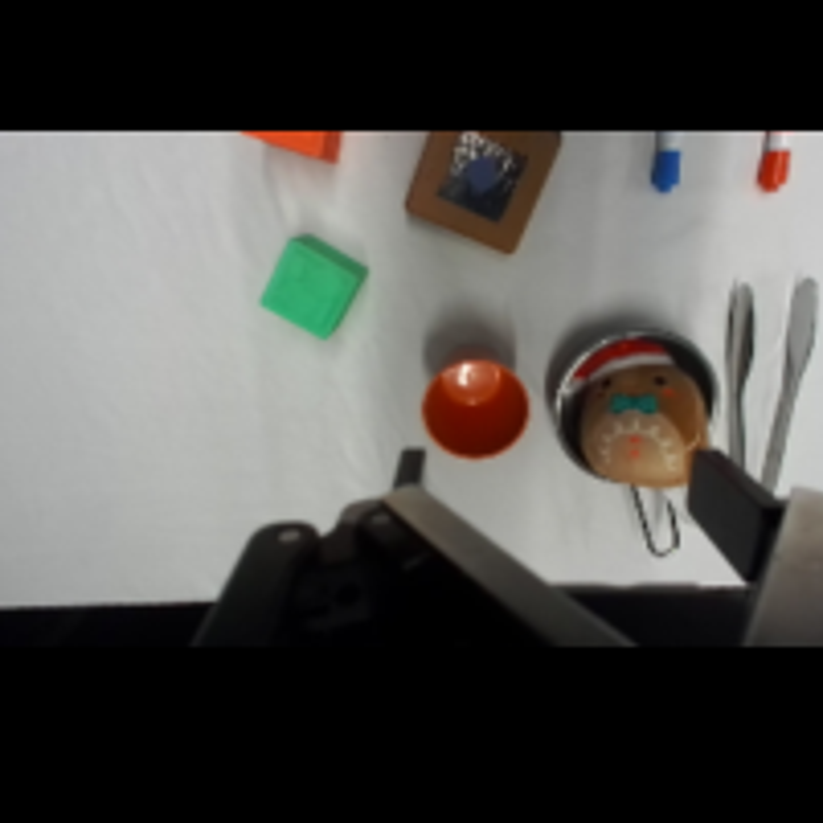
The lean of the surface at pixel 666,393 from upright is 46 deg.
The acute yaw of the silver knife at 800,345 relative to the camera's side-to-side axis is 86 deg.
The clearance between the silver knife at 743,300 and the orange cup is 8 inches.
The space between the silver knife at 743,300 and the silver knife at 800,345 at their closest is 1 inch.
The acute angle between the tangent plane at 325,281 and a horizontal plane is 2 deg.
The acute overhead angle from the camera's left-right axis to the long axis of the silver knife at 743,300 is 80 deg.
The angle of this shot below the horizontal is 68 deg.
